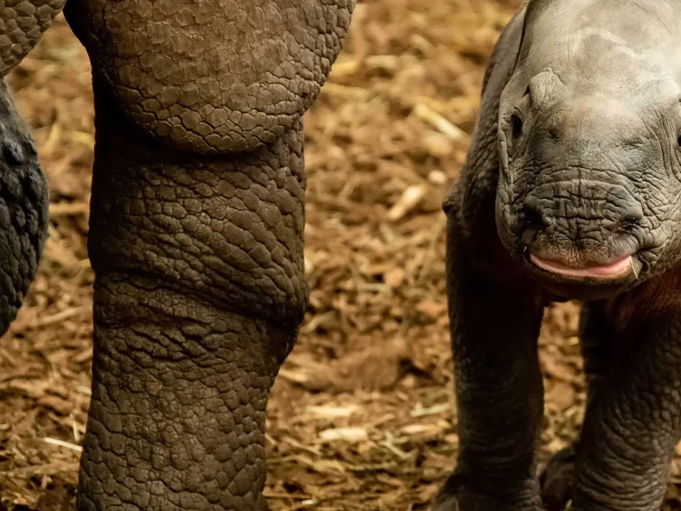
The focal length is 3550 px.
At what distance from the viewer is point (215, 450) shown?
811 centimetres

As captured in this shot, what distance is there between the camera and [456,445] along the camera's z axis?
11397 millimetres

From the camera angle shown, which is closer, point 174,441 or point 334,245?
point 174,441

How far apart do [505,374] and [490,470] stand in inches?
17.8

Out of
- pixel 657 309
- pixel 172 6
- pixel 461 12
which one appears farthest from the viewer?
pixel 461 12

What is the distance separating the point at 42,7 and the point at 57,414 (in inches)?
186

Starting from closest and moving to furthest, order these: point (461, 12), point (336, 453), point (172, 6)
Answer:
point (172, 6) → point (336, 453) → point (461, 12)

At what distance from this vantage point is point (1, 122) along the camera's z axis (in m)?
8.89

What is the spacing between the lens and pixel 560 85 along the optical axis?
7571mm

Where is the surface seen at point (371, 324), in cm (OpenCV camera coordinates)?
(11, 25, 1295)

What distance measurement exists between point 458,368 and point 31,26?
9.81 feet

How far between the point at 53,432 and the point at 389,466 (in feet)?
3.43

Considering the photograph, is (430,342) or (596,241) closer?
(596,241)

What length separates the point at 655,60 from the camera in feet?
25.1

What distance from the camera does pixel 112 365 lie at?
799cm

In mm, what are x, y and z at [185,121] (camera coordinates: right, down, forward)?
(-320, -277, 7348)

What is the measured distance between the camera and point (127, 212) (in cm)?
772

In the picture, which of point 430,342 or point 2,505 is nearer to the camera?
point 2,505

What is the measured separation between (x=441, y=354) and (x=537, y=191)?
513cm

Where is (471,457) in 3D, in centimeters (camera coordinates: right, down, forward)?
(36, 55, 972)

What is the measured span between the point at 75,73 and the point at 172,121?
28.9ft

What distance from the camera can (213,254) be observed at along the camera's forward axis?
7803mm

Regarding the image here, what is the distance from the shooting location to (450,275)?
9253 millimetres
